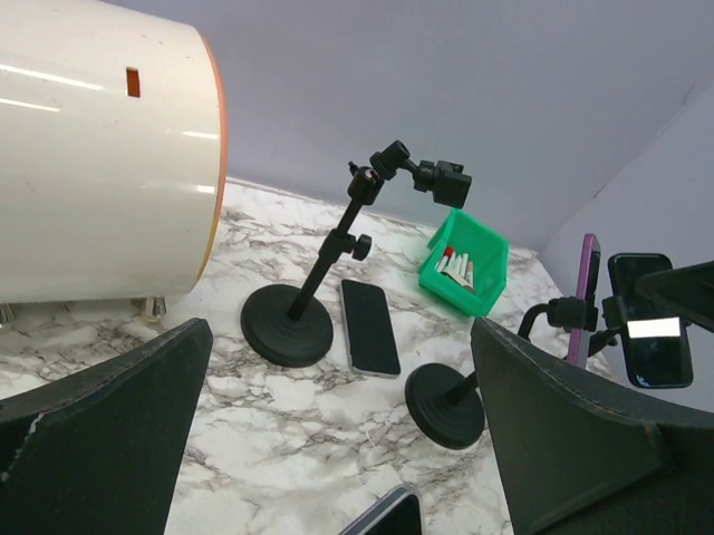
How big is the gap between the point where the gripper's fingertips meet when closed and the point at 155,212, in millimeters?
219

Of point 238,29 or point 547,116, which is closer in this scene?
point 238,29

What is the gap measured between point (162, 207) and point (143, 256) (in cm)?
4.7

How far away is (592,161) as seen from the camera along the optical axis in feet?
2.763

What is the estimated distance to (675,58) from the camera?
27.77 inches

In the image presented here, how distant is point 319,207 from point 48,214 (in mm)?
471

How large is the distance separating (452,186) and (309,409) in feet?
0.895

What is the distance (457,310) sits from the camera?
709 millimetres

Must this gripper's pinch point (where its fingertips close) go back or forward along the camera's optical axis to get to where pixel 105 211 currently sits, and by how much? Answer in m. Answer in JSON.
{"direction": "forward", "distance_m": 0.141}

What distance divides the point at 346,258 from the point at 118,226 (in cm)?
39.3

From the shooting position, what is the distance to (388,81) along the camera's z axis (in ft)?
2.021

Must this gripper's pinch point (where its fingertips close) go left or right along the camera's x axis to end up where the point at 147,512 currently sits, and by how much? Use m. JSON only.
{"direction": "left", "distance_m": 0.045}

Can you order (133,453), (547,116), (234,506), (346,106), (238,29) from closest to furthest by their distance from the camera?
(133,453), (234,506), (238,29), (346,106), (547,116)

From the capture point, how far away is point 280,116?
618 millimetres

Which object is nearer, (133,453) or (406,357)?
(133,453)

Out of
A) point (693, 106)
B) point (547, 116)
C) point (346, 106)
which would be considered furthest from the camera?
point (693, 106)

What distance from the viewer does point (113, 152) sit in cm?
27.8

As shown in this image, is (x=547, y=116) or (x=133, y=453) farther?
(x=547, y=116)

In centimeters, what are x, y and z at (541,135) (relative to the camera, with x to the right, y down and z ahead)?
(31.6, -24.1, 76.0)

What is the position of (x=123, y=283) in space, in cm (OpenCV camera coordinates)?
(-19.2, 0.9, 35.1)

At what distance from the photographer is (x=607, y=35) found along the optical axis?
0.643m

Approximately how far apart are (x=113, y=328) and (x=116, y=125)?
22.4 cm

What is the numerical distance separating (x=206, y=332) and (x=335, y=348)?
39.5 centimetres

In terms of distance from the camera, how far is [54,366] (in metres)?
0.374

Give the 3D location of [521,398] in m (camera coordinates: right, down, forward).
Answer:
(0.038, 0.030, 0.103)

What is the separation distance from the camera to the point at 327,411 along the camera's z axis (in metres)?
0.471

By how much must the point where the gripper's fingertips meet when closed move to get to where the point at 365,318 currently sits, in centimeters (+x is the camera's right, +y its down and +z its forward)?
(1.3, 4.1, 43.3)
